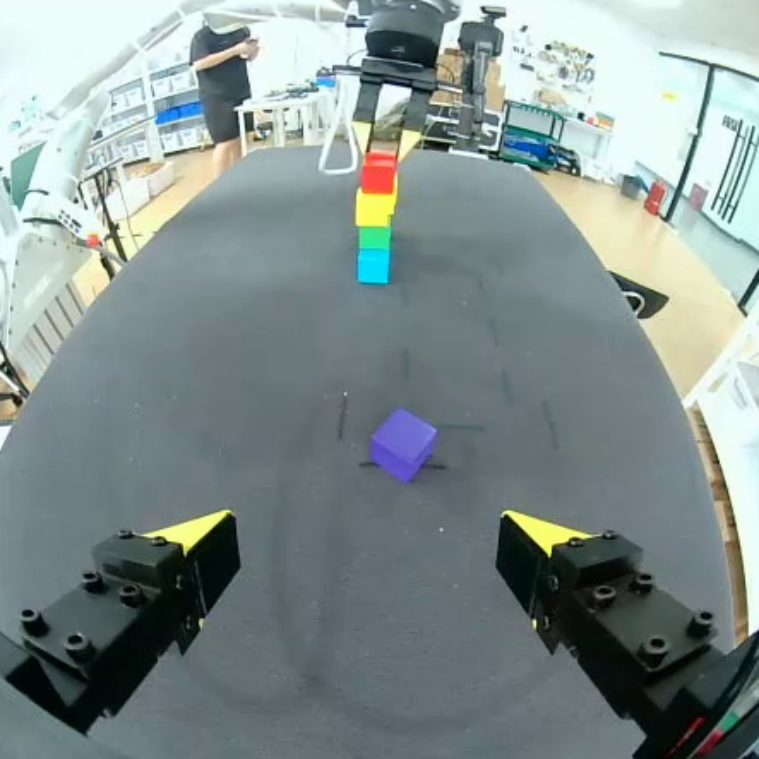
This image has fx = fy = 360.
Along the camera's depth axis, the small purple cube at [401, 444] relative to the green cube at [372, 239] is closer.
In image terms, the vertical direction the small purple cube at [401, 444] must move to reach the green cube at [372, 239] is up.
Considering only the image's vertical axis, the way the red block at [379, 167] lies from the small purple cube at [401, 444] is up.
